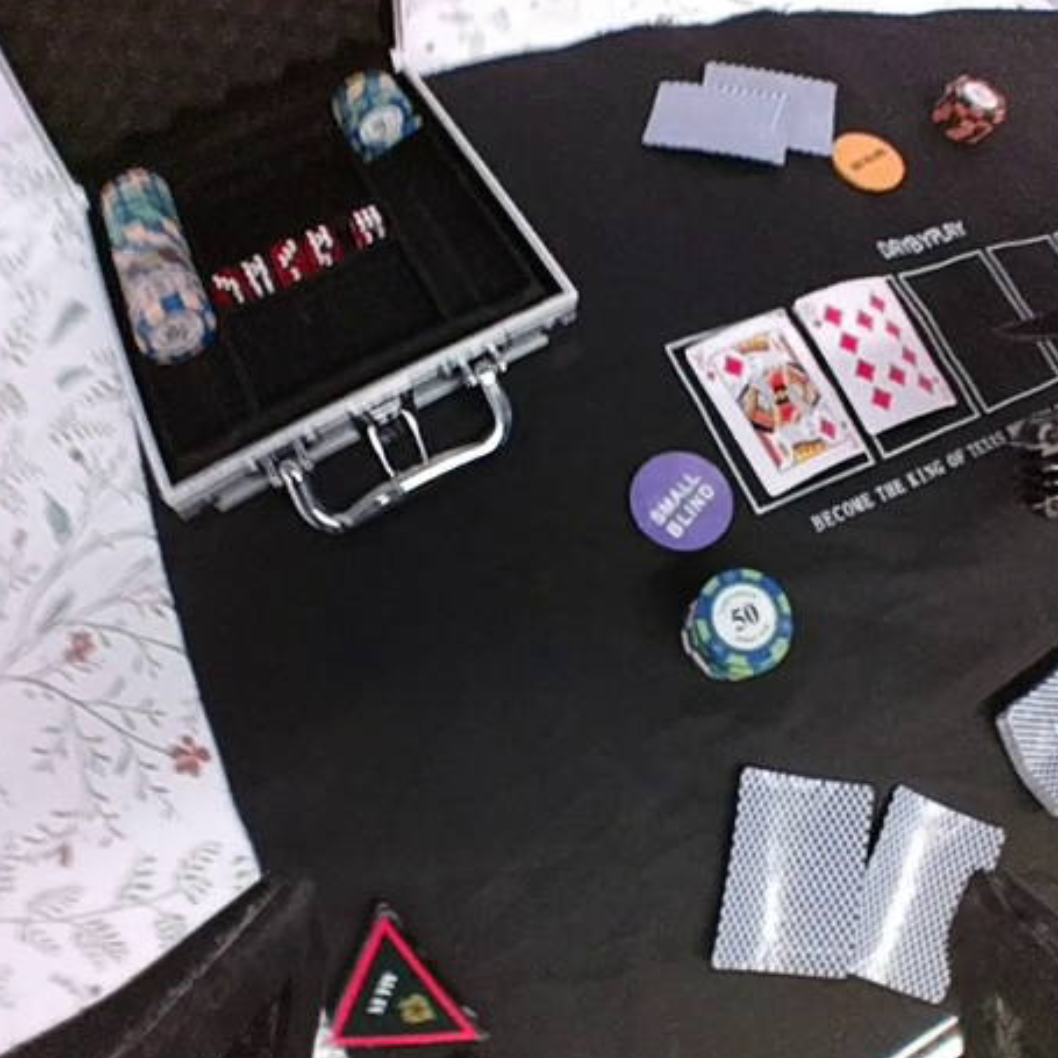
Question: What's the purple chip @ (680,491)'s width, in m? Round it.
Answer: 0.05 m

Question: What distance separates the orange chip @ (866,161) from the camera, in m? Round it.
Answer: 0.46 m

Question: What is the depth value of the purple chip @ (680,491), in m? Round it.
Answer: 0.36 m

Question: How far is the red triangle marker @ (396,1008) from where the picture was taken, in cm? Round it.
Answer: 26 cm

